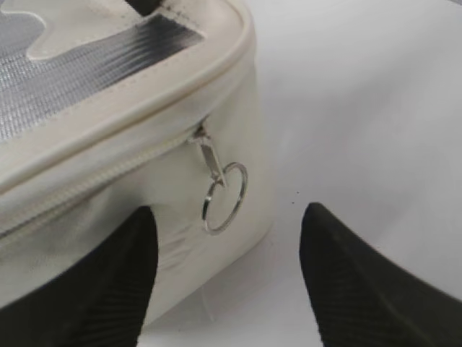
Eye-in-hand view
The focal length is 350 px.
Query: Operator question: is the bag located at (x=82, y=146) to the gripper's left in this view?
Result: Yes
